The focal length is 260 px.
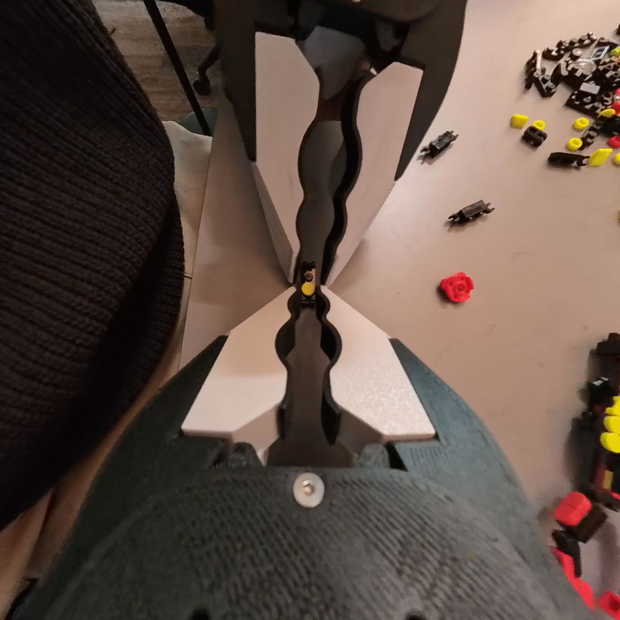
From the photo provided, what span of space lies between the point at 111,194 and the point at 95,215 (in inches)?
0.56

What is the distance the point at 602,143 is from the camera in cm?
18.2

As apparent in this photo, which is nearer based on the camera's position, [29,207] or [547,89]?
[29,207]

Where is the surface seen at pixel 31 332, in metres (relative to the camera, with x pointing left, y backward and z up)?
(0.116, -0.108, -0.009)

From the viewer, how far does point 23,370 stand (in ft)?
0.354

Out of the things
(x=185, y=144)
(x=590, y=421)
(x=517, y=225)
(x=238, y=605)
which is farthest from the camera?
(x=185, y=144)

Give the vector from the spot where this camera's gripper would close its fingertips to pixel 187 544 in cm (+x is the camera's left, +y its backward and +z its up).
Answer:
(2.0, 11.0, -5.3)

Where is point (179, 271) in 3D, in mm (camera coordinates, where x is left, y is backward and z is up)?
(87, -174, 26)

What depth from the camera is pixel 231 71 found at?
95 mm

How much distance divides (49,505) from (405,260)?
0.278 m

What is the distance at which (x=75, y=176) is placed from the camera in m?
0.120

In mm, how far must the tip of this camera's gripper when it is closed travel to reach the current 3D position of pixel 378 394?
90

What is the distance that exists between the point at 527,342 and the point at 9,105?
0.870 ft

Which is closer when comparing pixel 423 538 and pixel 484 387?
pixel 423 538

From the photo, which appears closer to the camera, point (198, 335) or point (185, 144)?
point (198, 335)

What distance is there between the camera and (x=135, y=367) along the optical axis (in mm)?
157

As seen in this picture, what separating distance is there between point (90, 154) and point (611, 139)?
0.320 m

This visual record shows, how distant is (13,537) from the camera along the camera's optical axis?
0.152m

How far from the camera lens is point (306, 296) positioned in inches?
5.93

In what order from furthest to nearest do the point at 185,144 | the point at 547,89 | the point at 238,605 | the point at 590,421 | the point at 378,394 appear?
the point at 185,144, the point at 547,89, the point at 590,421, the point at 378,394, the point at 238,605

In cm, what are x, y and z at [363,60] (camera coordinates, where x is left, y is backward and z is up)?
(-2.4, -11.9, 11.5)

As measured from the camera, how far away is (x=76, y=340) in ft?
0.391

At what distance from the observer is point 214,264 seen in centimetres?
16.2

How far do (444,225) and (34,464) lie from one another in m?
0.260

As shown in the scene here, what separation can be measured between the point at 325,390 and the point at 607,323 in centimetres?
18.4

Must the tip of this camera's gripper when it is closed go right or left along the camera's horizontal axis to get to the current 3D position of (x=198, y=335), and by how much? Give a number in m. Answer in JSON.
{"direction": "left", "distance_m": 0.065}

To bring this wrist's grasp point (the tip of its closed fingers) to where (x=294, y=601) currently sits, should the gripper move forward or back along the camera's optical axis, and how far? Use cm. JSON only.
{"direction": "back", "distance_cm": 11.5}
